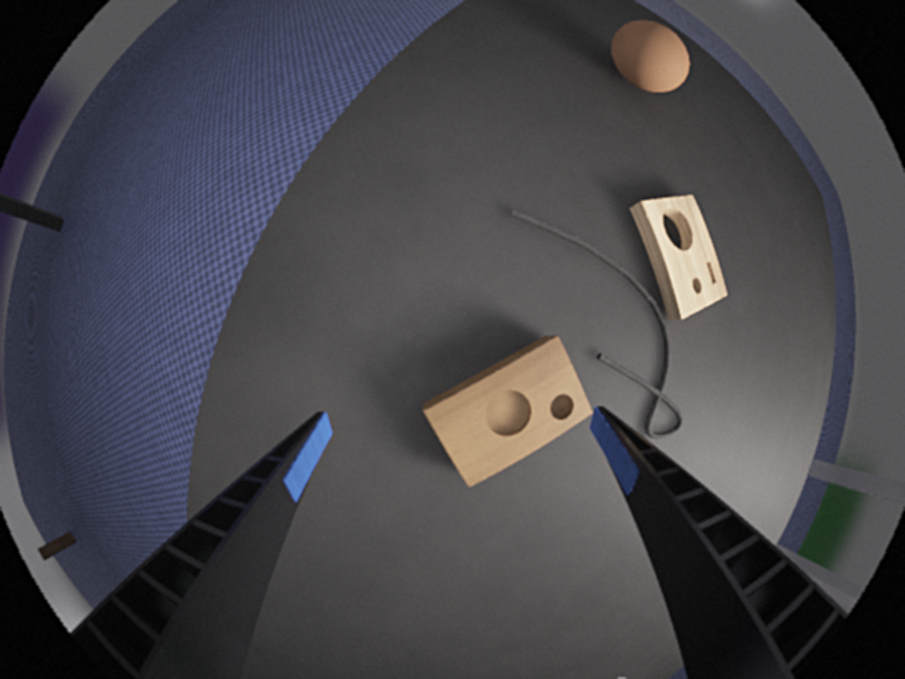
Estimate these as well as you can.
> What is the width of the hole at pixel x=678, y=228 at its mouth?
0.030 m
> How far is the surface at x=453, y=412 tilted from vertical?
90°
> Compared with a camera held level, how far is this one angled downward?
85°
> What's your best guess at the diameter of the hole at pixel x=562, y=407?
0.012 m
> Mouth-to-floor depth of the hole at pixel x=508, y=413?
0.004 m
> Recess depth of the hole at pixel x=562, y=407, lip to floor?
0.005 m
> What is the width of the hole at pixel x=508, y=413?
0.021 m
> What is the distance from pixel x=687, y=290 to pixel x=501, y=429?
0.140 m
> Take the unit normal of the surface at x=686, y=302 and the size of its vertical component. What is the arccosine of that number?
1°
